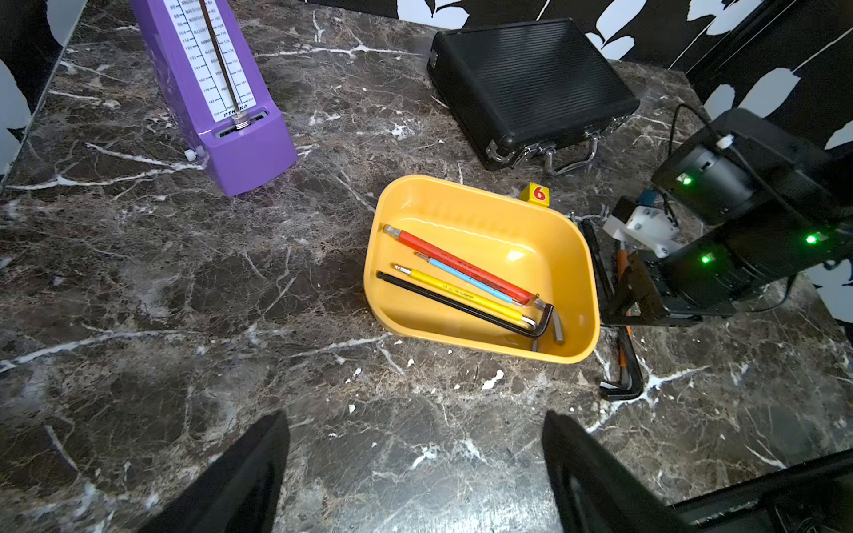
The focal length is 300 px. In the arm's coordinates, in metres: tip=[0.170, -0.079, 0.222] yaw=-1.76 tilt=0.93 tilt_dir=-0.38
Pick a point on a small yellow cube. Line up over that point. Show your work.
Small yellow cube: at (534, 189)
Going straight down, the gripper lands at: (367, 415)
Error right in the picture ~ 0.199 m
Error up in the picture ~ 0.249 m
Picture right, in the arm's axes = (cos(yaw), sin(yaw)) = (cos(-1.76), sin(-1.76)) = (-0.188, -0.982)
Picture up, in the arm's axes = (-sin(yaw), cos(yaw)) = (0.982, -0.188)
Move = error right * picture right + error up * picture up = 0.199 * (-0.188, -0.982) + 0.249 * (0.982, -0.188) = (0.207, -0.242) m
Goal = tip + move = (0.170, -0.079) + (0.207, -0.242) = (0.377, -0.321) m
Distance to move = sqrt(0.207**2 + (-0.242)**2) = 0.318 m
Already lined up (within 0.02 m)? 0.318 >= 0.02, so no
